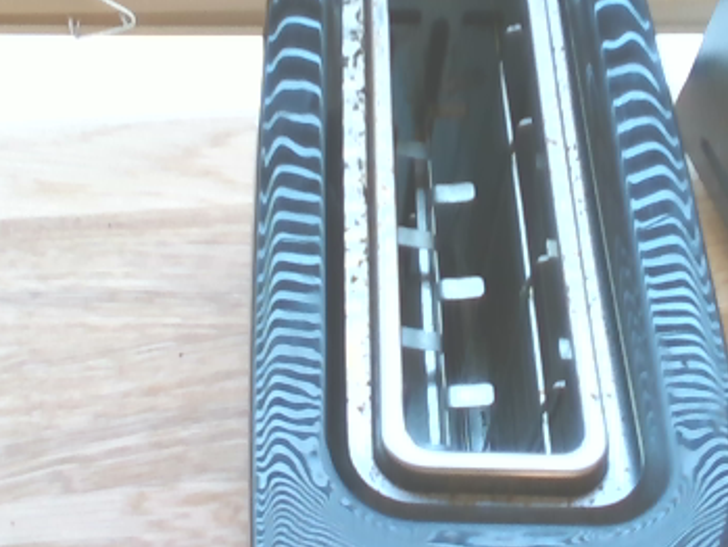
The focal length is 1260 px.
1. please estimate depth for the surface at (453, 239)
In millimeters, please.
The camera is 309 mm from the surface at (453, 239).
2. If I'm looking through this camera, how far away is the surface at (232, 253), in millimeters?
413 mm.
3. How far off is the surface at (516, 397) from whoever took this picture, in millimeters?
About 262 mm from the camera.
